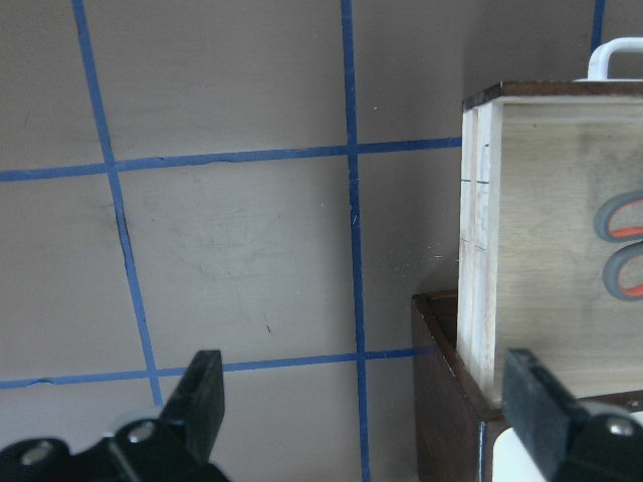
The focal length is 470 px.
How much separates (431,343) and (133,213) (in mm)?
317

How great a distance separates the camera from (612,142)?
0.372 m

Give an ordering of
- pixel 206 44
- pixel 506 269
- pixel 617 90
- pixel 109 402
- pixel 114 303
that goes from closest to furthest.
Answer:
1. pixel 617 90
2. pixel 506 269
3. pixel 206 44
4. pixel 114 303
5. pixel 109 402

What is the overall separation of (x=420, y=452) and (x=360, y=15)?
1.551ft

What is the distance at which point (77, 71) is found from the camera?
0.428 metres

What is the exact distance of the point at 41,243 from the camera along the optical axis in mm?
473

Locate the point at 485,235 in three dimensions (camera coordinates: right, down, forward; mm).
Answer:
(111, -3, 334)

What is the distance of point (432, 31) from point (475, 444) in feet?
1.157

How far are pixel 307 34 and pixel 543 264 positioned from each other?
289mm

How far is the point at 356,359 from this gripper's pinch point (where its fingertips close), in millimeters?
385

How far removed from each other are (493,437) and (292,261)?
0.257 m

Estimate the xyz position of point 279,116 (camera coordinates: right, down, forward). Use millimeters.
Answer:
(-47, -118, 449)

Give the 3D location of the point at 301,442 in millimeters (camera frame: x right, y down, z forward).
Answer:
(-33, 242, 561)

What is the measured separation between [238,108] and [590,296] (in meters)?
0.355

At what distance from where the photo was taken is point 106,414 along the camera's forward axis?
1.757ft

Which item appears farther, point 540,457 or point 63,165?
point 63,165

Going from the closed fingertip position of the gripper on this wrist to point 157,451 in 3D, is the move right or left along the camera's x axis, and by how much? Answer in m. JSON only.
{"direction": "left", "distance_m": 0.045}

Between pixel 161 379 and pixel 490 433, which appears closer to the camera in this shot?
pixel 490 433

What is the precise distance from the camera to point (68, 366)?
0.515 meters

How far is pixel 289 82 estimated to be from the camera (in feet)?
1.446

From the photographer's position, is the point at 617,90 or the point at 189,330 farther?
the point at 189,330

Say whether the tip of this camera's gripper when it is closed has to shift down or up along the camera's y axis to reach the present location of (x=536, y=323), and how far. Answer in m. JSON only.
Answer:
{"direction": "down", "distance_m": 0.033}

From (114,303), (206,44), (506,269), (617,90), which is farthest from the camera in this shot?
(114,303)

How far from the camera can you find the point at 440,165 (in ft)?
1.547

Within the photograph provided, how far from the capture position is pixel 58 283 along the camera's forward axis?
48.7 centimetres

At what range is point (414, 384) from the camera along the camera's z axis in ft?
1.766

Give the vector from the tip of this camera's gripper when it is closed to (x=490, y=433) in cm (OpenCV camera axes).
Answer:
(9.7, 9.1, 15.6)
